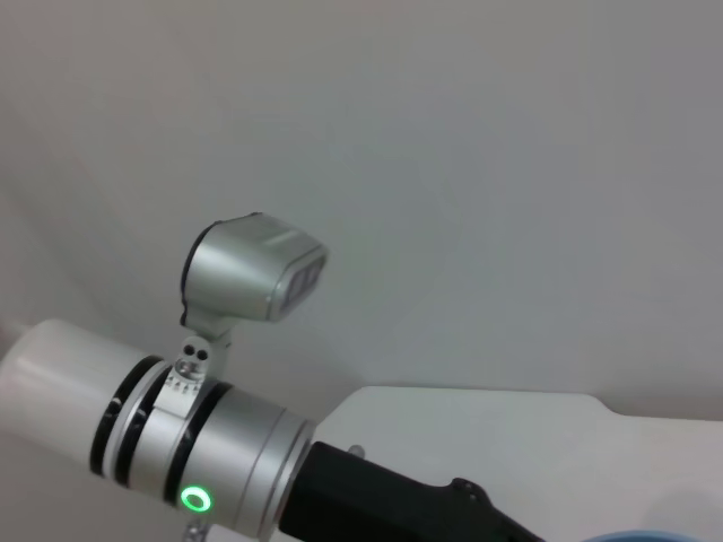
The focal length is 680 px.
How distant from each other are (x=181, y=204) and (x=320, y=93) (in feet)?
1.215

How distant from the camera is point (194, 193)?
0.830 m

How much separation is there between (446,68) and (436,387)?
1.391 feet

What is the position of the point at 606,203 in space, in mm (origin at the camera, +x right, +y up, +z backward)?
(157, 46, -457)

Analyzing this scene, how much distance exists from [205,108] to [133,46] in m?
0.100

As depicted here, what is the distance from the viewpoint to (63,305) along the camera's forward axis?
1.260 m

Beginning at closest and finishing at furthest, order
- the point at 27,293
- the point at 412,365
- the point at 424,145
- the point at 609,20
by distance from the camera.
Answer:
the point at 609,20
the point at 424,145
the point at 412,365
the point at 27,293

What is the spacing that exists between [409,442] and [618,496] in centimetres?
27.5

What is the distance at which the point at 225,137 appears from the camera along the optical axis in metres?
0.706

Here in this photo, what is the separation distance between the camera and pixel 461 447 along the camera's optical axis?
64.8 centimetres

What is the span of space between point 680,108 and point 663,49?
3.6 cm

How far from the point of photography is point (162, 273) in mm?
1065

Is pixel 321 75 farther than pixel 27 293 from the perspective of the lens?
No

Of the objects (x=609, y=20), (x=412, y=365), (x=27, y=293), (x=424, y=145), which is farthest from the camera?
(x=27, y=293)

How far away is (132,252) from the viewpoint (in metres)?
1.086

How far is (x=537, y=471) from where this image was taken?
552mm

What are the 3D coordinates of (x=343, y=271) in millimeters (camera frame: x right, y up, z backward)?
(-27, 1, -733)

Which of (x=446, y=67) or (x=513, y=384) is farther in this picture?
(x=513, y=384)

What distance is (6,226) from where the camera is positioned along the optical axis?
1147 mm

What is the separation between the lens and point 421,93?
1.619 ft

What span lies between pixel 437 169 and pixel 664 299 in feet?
0.624

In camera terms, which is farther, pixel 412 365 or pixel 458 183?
pixel 412 365

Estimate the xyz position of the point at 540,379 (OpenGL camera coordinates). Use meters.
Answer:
(0.159, -0.100, -0.637)
